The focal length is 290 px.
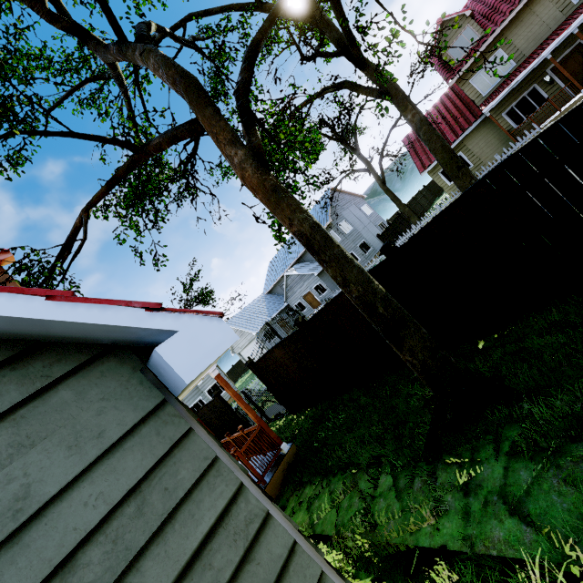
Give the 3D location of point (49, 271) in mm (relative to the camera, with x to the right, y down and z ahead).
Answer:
(-6365, -515, 7672)

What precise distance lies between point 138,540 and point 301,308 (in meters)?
32.8

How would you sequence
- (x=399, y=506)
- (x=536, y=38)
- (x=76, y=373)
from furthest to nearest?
(x=536, y=38) → (x=399, y=506) → (x=76, y=373)

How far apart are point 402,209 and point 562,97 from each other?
34.5 ft

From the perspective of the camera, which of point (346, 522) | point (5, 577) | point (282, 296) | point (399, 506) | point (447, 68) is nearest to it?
point (5, 577)

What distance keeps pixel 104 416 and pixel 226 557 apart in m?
1.07

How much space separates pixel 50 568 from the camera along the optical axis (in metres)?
1.32

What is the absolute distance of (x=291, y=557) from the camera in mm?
1836

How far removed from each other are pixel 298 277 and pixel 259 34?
2709cm

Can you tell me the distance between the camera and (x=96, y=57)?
661 inches

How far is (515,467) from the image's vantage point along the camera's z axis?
319 cm

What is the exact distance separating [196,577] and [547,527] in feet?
9.81

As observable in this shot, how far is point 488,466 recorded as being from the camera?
3430 millimetres

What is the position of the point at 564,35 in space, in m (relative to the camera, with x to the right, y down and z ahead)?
(13.86, -13.02, 14.80)

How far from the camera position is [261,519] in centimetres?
185

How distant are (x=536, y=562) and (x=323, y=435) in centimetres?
539

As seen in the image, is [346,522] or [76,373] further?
[346,522]

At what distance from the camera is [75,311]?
1.66 metres

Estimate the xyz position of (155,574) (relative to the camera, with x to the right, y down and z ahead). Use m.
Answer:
(-0.69, 1.44, 1.49)

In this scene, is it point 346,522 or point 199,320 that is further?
point 346,522

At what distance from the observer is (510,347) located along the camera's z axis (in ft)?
15.4

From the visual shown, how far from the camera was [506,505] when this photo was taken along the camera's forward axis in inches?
116
